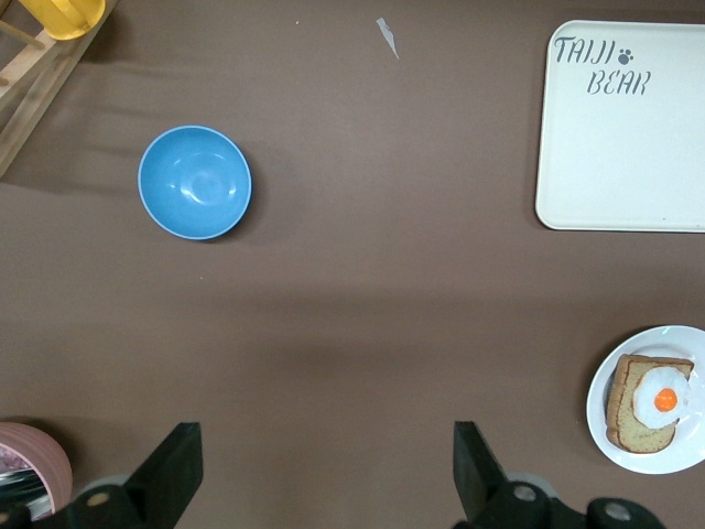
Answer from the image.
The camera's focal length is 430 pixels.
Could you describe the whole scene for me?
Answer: A brown tabletop is seen from above, with a blue bowl, a white tray and a plate holding bread and a fried egg. Part of a wooden rack with a yellow mug shows at the upper left, and a pink container sits at the lower left. Two dark gripper fingers reach in from the bottom edge.
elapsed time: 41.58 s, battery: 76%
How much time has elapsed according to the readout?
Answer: 41.58 s
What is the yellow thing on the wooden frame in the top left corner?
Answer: A yellow mug
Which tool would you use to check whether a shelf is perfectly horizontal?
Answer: A spirit level
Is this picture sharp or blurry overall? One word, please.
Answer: Sharp
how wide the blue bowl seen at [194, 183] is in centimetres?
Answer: The blue bowl seen at [194, 183]: about 13.4 centimeters.
